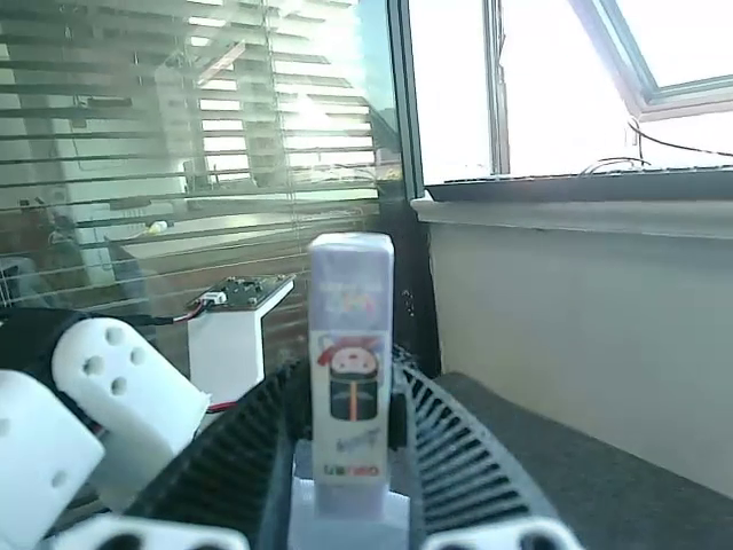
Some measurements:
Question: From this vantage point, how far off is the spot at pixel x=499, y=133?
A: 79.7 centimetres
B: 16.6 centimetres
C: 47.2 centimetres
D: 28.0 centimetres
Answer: A: 79.7 centimetres

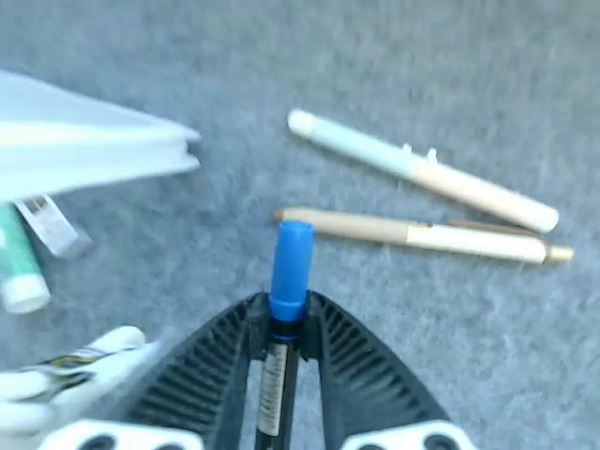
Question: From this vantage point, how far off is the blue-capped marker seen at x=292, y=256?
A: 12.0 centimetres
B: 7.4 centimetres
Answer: A: 12.0 centimetres

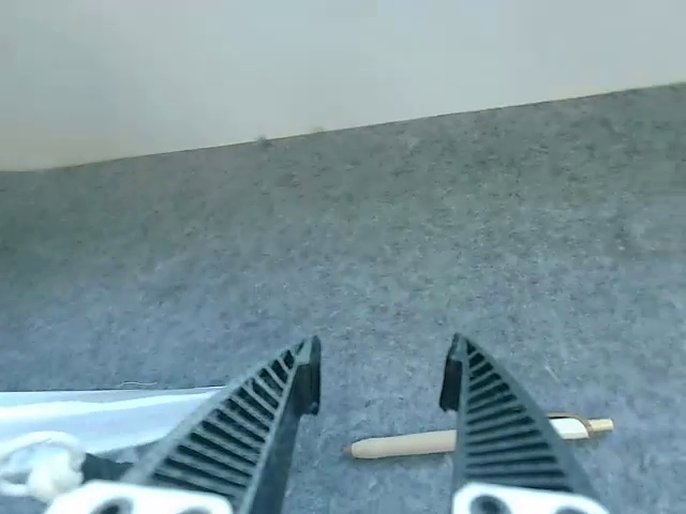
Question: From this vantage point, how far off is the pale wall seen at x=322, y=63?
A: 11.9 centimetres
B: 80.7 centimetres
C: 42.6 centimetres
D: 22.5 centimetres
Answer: C: 42.6 centimetres

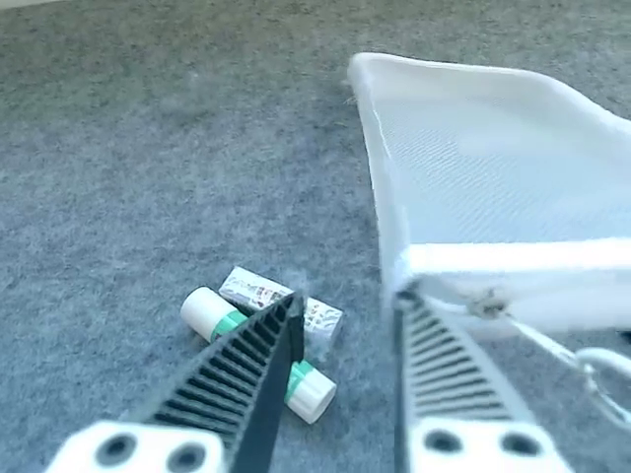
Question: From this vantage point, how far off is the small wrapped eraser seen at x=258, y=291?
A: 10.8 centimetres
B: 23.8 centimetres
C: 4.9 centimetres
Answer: B: 23.8 centimetres

